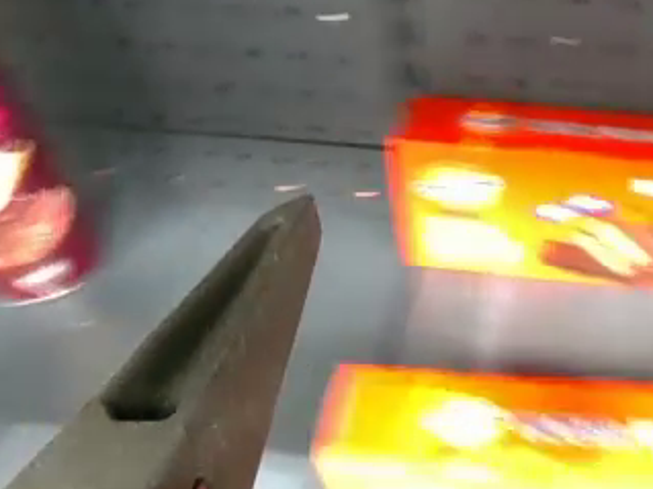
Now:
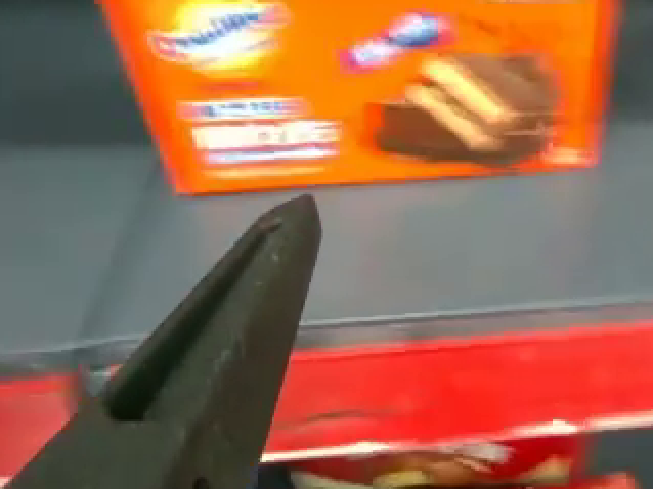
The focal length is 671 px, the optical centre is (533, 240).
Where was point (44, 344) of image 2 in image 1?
out of view
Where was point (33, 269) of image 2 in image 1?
out of view
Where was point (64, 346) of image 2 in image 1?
out of view
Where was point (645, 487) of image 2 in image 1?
out of view
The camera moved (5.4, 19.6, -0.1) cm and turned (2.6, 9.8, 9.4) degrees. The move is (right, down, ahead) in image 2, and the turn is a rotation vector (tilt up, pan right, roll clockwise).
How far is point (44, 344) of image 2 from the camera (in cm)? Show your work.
Match in image 1: out of view, so can't triangulate
Depth ≈ 22.4 cm
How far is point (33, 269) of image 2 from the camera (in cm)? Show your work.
Match in image 1: out of view, so can't triangulate
Depth ≈ 24.8 cm
